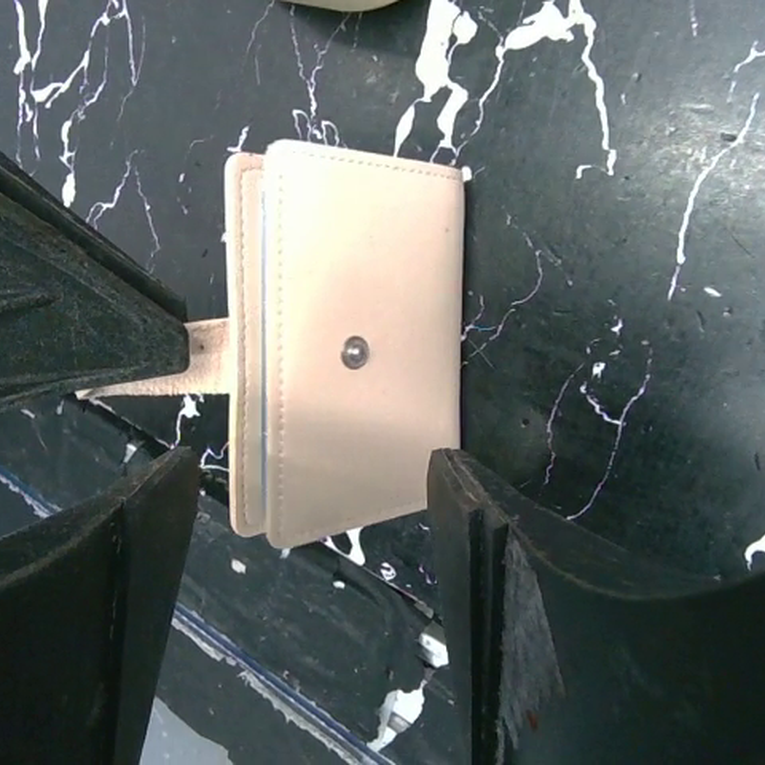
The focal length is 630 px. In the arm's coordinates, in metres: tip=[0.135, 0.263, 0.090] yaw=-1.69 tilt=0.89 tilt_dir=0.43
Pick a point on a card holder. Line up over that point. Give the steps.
Card holder: at (335, 351)
Spot straight below the gripper: (379, 432)
Offset right in the picture ≈ -0.007 m
Offset up in the picture ≈ 0.023 m
Picture right, in the arm's axes = (cos(yaw), sin(yaw)) = (cos(-1.69), sin(-1.69)) = (-0.119, -0.993)
Picture up, in the arm's axes = (-sin(yaw), cos(yaw)) = (0.993, -0.119)
Move = offset right × picture right + offset up × picture up = -0.007 × (-0.119, -0.993) + 0.023 × (0.993, -0.119) = (0.024, 0.004) m
Target = tip + move = (0.135, 0.263) + (0.024, 0.004) = (0.159, 0.267) m
Distance to move = √(0.024² + 0.004²) = 0.024 m
Lined up already (within 0.02 m)? 0.024 ≥ 0.02, so no
